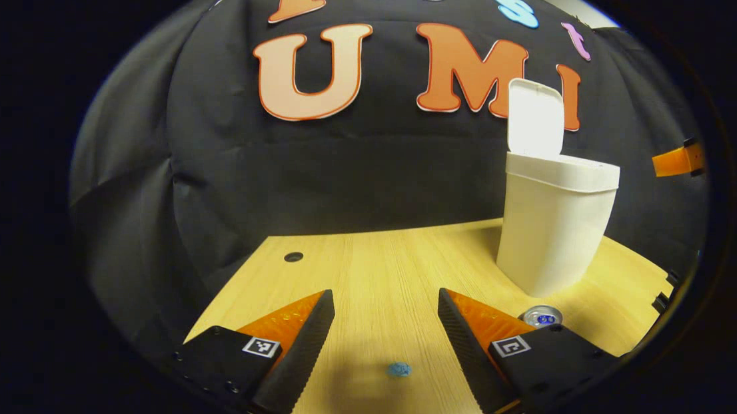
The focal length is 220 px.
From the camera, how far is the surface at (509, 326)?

3.0 in

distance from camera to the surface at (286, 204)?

23.8 in

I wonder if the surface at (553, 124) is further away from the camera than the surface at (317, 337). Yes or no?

yes

